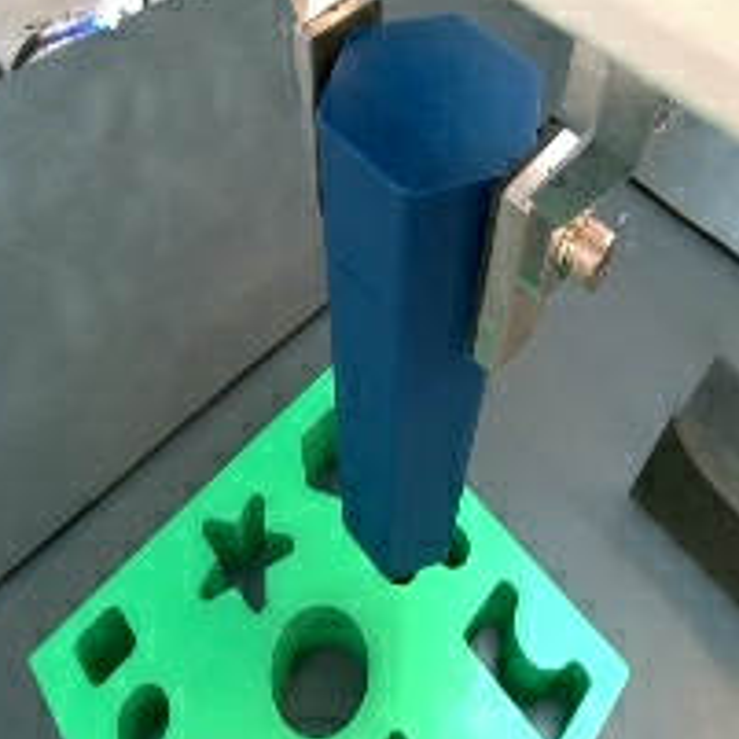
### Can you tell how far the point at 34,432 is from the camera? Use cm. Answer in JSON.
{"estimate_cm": 37.5}

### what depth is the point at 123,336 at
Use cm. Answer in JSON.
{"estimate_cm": 40.0}

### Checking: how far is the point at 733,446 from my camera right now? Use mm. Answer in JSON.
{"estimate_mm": 408}

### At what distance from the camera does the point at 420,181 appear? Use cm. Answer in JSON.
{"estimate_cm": 12.0}

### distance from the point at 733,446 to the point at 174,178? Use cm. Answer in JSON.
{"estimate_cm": 42.7}

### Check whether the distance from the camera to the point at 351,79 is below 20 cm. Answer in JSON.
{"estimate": true}

